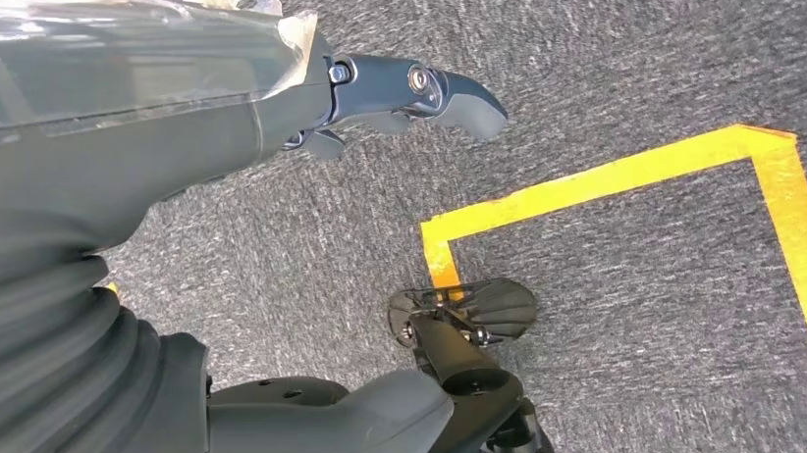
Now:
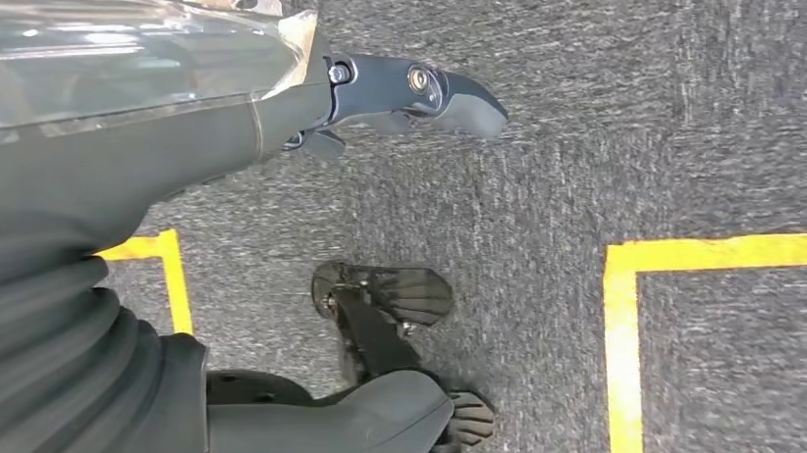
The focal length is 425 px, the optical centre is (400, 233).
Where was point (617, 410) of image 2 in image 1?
hidden
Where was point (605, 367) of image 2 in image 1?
hidden
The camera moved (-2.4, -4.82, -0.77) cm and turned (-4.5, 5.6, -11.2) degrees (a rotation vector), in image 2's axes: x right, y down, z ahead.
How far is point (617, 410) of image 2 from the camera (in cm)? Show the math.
Match in image 1: hidden, so can't triangulate
Depth by eye ≈ 63.9 cm
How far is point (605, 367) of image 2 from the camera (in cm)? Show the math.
Match in image 1: hidden, so can't triangulate
Depth by eye ≈ 63.4 cm
